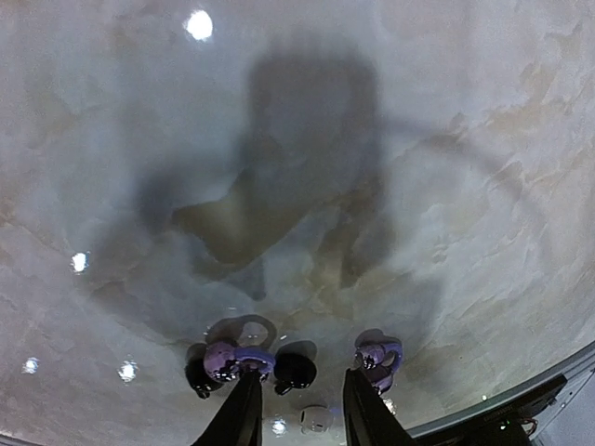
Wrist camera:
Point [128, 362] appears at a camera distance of 0.12 meters.
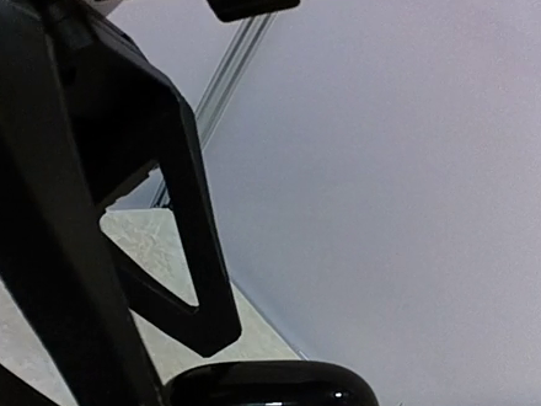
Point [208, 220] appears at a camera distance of 0.12 meters.
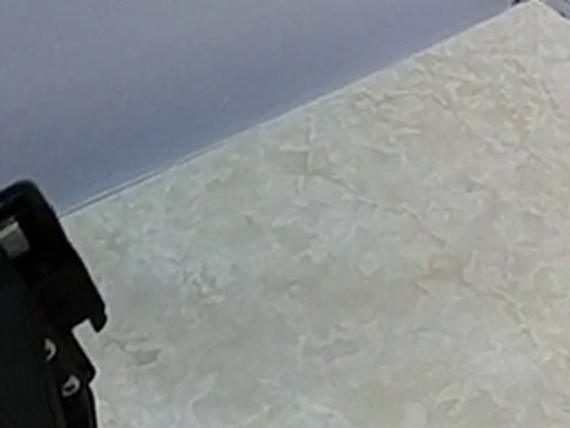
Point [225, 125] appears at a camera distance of 0.71 meters.
